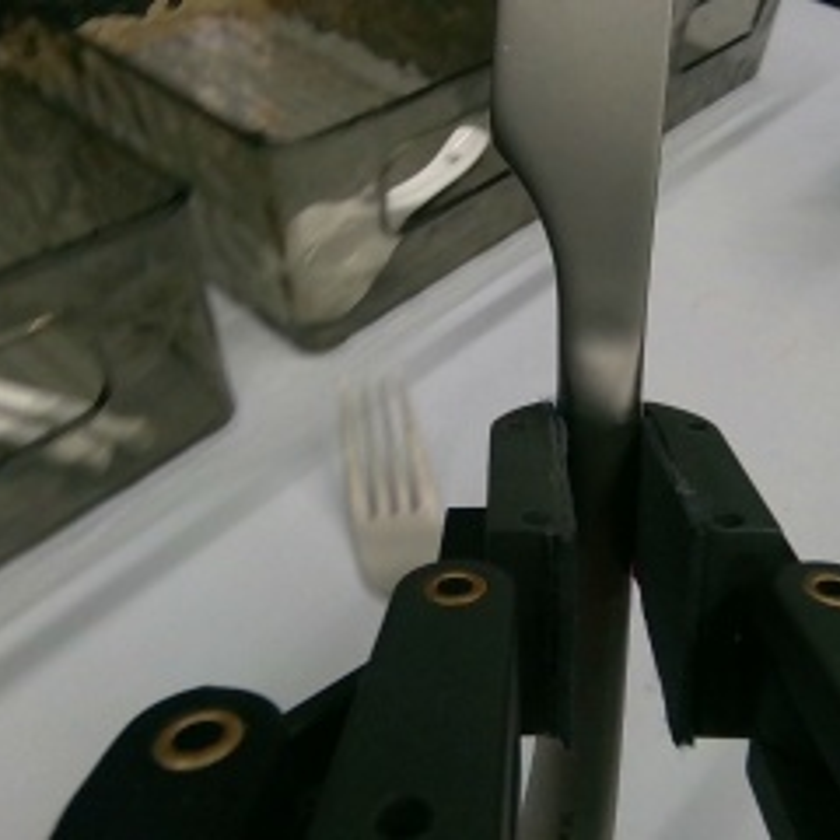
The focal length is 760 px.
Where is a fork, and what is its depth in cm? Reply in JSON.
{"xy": [393, 512], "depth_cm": 21.7}
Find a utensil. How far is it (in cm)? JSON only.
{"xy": [344, 236], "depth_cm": 23.4}
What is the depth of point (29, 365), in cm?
23.7
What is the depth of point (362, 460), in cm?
22.9
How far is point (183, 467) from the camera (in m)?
0.22
